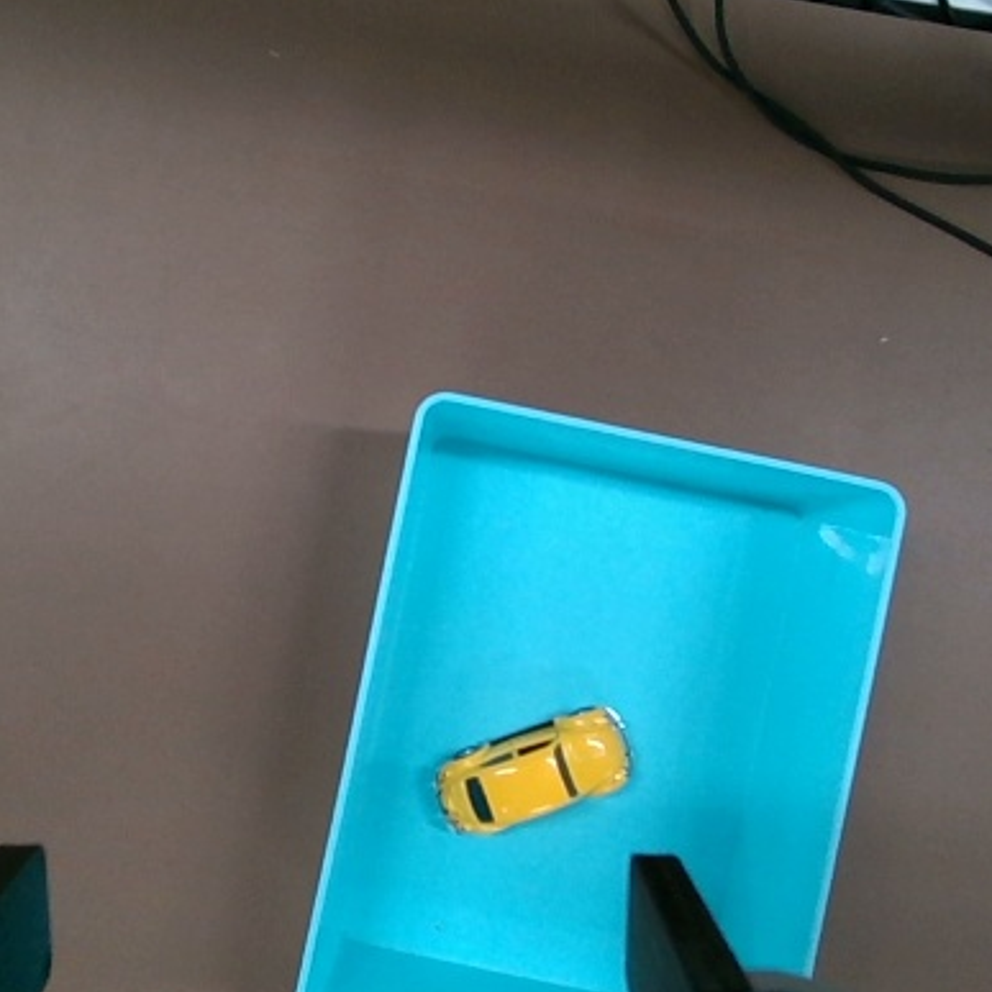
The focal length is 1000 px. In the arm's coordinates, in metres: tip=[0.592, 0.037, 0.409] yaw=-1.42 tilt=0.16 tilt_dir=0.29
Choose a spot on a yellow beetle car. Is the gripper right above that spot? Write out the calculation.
Yellow beetle car: at (511, 780)
Spot straight below the gripper: (402, 650)
Offset right in the picture ≈ 0.059 m
Offset up in the picture ≈ -0.069 m
Picture right, in the arm's axes = (cos(yaw), sin(yaw)) = (cos(-1.42), sin(-1.42)) = (0.150, -0.989)
Picture up, in the arm's axes = (-sin(yaw), cos(yaw)) = (0.989, 0.150)
Move = offset right × picture right + offset up × picture up = 0.059 × (0.150, -0.989) + (-0.069) × (0.989, 0.150) = (-0.059, -0.069) m
Goal = tip + move = (0.592, 0.037) + (-0.059, -0.069) = (0.533, -0.032) m
Length of the move = √((-0.059)² + (-0.069)²) = 0.091 m
Lined up (within 0.02 m)? 0.091 ≥ 0.02, so no
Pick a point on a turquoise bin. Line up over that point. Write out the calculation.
Turquoise bin: at (680, 585)
Spot straight below the gripper: (402, 650)
Offset right in the picture ≈ 0.159 m
Offset up in the picture ≈ 0.035 m
Picture right, in the arm's axes = (cos(yaw), sin(yaw)) = (cos(-1.42), sin(-1.42)) = (0.150, -0.989)
Picture up, in the arm's axes = (-sin(yaw), cos(yaw)) = (0.989, 0.150)
Move = offset right × picture right + offset up × picture up = 0.159 × (0.150, -0.989) + 0.035 × (0.989, 0.150) = (0.058, -0.152) m
Goal = tip + move = (0.592, 0.037) + (0.058, -0.152) = (0.650, -0.115) m
Length of the move = √(0.058² + (-0.152)²) = 0.163 m
Lined up before moving (within 0.02 m)? 0.163 ≥ 0.02, so no
